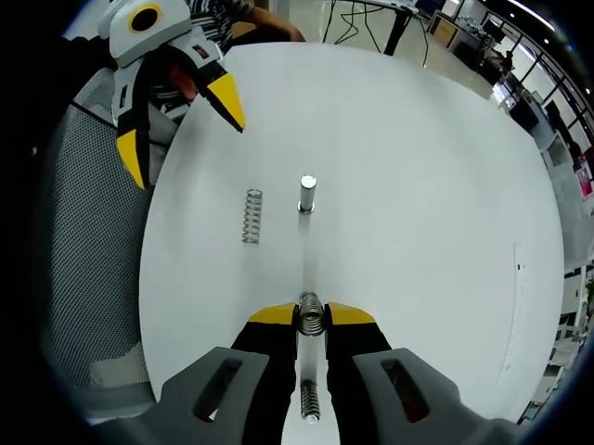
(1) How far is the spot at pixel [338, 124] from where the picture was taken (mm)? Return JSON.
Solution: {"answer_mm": 234}
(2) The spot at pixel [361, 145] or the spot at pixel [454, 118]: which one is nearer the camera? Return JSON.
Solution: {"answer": "spot at pixel [361, 145]"}
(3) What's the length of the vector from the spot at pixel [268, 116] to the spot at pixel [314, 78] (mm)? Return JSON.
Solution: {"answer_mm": 120}
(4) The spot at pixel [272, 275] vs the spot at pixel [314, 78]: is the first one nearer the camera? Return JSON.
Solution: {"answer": true}
